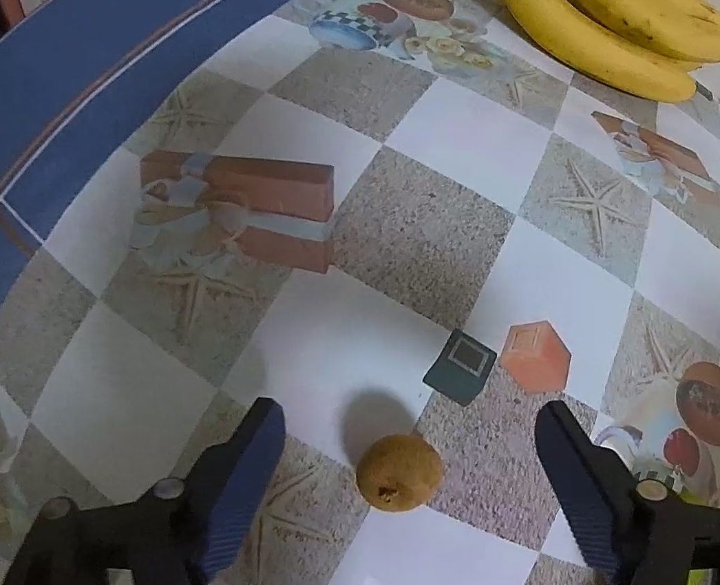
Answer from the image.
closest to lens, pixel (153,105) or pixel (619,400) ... pixel (619,400)
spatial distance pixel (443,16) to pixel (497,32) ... 0.037 m
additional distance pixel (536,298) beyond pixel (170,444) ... 0.027 m
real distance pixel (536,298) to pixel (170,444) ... 0.154 m
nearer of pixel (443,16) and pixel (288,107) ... pixel (288,107)
